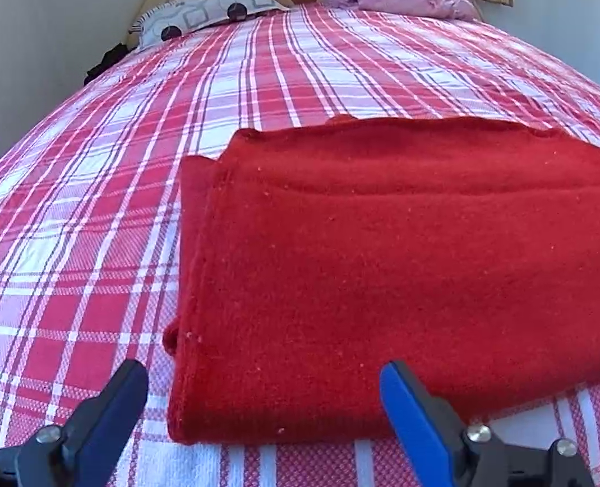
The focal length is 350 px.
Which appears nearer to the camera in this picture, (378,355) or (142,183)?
(378,355)

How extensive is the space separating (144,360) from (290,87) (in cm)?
35.3

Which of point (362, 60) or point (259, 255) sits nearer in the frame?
point (259, 255)

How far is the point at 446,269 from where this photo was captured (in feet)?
0.51

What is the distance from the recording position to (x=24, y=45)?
95.3cm

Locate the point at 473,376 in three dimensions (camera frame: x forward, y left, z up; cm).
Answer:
(11.8, -7.1, -5.1)

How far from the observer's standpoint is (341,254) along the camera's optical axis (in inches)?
6.41

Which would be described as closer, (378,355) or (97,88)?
(378,355)

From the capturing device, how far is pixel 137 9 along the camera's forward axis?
1.19 m

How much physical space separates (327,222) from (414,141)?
0.412 ft

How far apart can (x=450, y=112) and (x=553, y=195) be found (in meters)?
0.16

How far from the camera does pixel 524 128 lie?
0.27 metres

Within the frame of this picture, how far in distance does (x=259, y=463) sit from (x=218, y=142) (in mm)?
267

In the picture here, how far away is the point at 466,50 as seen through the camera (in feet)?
1.80

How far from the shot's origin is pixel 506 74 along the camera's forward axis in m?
0.45

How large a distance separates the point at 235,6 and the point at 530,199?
112.6 cm

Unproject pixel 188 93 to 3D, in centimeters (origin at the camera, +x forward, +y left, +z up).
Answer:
(42.4, 14.8, 21.0)

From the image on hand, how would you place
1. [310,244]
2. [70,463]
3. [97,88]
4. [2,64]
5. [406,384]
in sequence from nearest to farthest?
[70,463] → [406,384] → [310,244] → [97,88] → [2,64]

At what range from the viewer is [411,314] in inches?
5.54

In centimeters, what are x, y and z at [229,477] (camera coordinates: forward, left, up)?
(10.6, 2.5, -8.8)

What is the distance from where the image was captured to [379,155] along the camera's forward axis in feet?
0.78

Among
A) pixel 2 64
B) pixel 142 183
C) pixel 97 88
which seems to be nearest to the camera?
pixel 142 183

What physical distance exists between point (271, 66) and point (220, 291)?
1.423 ft
